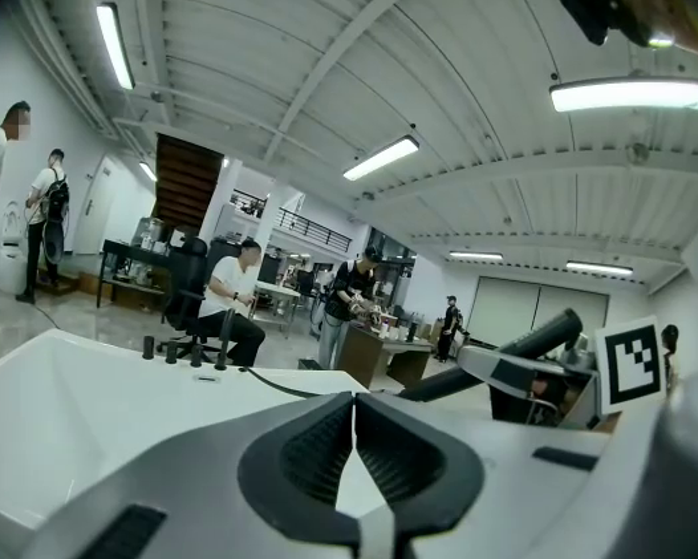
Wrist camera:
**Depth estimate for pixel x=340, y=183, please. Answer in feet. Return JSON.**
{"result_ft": 11.8}

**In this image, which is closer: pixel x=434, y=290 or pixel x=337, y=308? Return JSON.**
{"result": "pixel x=337, y=308"}

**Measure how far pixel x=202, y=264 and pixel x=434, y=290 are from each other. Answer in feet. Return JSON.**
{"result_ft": 17.5}

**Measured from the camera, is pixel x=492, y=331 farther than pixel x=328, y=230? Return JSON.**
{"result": false}

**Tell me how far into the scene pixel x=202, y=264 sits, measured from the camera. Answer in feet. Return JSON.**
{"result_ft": 5.9}

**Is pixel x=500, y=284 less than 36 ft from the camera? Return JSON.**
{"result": true}

